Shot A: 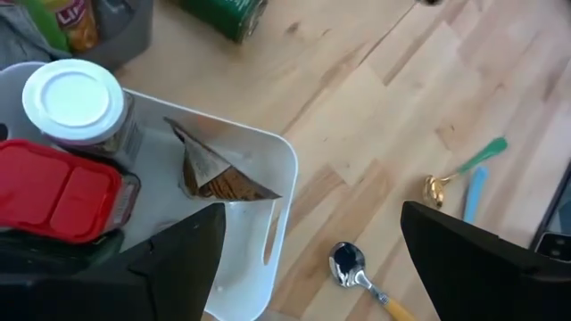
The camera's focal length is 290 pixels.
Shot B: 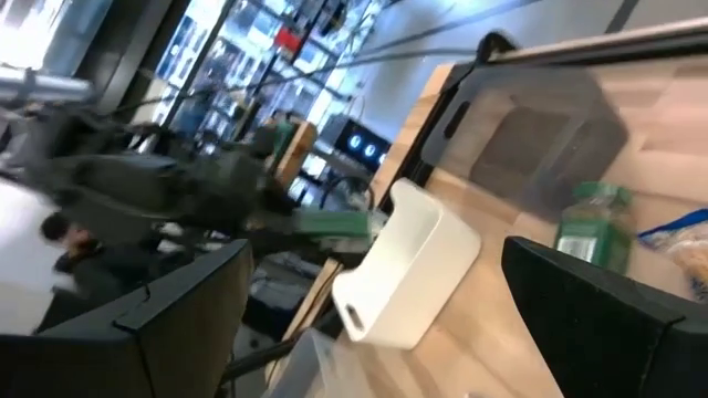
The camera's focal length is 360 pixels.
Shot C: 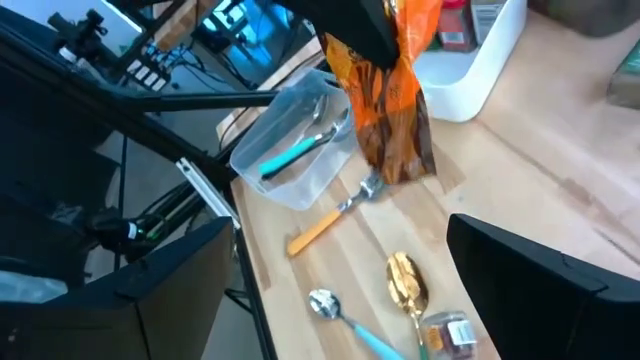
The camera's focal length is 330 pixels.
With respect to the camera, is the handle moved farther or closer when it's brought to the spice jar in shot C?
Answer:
Closer
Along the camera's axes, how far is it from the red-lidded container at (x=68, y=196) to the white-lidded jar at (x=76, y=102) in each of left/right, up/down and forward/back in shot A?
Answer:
16 millimetres right, 51 millimetres up, 15 millimetres back
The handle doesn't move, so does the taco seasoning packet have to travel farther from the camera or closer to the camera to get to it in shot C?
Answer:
Farther
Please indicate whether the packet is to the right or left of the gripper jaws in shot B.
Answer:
Right
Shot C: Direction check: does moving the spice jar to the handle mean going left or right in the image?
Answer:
Left
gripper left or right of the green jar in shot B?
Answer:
Left
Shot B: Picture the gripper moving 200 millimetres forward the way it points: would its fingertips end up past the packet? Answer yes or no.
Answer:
Yes
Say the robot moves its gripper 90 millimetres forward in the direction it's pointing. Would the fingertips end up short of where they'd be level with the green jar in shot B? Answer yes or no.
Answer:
Yes
